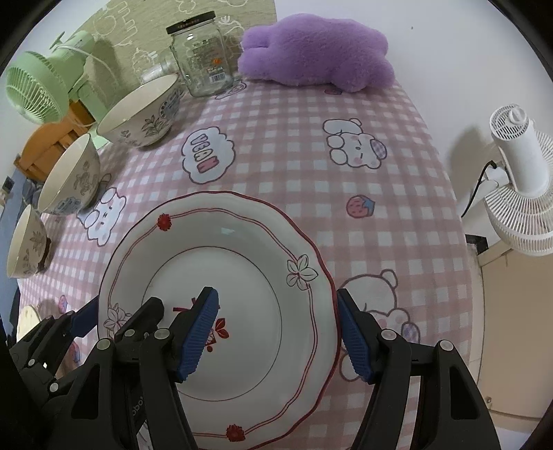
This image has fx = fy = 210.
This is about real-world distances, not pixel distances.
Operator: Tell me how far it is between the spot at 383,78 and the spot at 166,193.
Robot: approximately 0.312 metres
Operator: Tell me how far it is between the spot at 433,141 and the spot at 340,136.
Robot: approximately 0.124 metres
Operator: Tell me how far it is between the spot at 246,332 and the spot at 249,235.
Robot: approximately 0.064 metres
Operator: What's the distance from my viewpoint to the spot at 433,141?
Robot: approximately 0.185 metres
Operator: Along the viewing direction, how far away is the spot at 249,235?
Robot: approximately 0.138 metres
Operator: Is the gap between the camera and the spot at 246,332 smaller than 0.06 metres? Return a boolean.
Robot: false
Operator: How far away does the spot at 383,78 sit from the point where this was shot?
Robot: approximately 0.203 metres
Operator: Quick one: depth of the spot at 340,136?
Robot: approximately 0.197 metres
